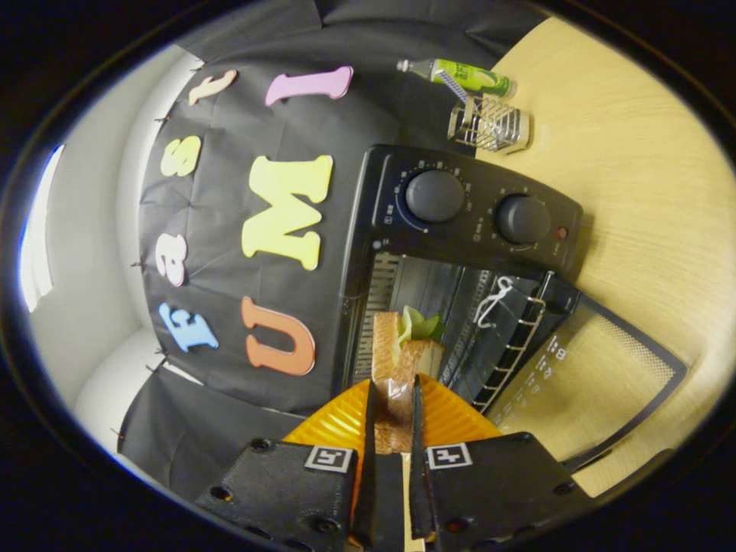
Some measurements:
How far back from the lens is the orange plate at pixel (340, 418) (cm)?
9.0 centimeters.
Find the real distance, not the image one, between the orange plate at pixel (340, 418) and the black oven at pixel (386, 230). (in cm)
11.3 centimeters.
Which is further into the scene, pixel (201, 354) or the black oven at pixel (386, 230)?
Pixel (201, 354).
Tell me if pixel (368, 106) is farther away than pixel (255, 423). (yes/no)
No.
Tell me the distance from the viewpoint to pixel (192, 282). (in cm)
87.6 centimeters.
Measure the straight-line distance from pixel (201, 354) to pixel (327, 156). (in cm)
113.3 centimeters.
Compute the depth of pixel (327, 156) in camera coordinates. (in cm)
61.1 centimeters.
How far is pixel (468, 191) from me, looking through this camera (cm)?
12.7 centimeters.
